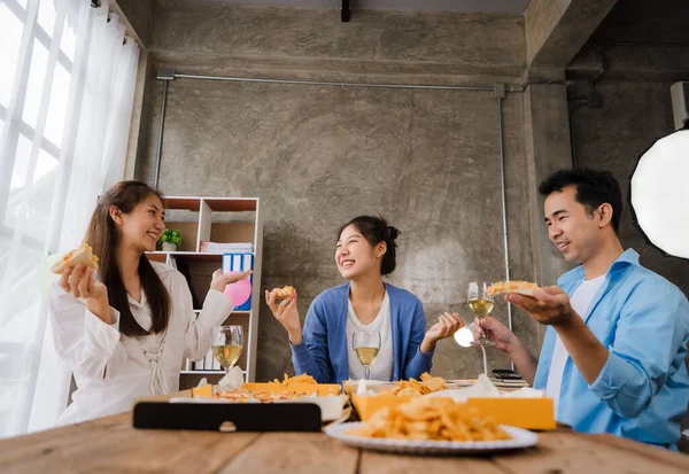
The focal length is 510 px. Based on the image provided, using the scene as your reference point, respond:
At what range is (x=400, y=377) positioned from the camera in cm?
214

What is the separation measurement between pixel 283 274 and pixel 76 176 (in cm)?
175

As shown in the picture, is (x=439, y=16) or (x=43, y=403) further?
(x=439, y=16)

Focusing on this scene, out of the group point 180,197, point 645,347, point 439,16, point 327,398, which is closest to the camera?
point 327,398

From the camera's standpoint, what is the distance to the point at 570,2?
377cm

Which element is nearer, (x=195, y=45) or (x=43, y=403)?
(x=43, y=403)

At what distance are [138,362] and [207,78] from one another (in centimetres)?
342

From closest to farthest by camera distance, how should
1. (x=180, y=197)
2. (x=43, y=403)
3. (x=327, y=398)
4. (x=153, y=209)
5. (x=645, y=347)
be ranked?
(x=327, y=398), (x=645, y=347), (x=153, y=209), (x=43, y=403), (x=180, y=197)

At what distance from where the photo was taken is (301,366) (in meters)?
2.03

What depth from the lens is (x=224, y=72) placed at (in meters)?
4.75

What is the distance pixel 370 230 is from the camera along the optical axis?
98.6 inches

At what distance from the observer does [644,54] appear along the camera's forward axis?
4.71 meters

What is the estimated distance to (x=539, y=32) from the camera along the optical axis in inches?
173

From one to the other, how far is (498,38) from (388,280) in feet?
8.21

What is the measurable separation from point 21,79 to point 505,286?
9.78 ft

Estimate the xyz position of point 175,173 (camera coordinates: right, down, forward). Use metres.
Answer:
(-1.51, -0.56, 4.50)

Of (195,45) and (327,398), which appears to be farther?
(195,45)

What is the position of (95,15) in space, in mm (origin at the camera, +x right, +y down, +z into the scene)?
(-1884, -1680, 3828)

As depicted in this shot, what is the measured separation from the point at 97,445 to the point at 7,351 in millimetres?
2628

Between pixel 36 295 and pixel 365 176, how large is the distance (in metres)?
2.72

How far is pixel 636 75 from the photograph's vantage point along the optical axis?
4762 millimetres

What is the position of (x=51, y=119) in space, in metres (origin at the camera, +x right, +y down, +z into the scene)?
(-1.93, -0.77, 3.33)

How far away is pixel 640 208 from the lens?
445cm
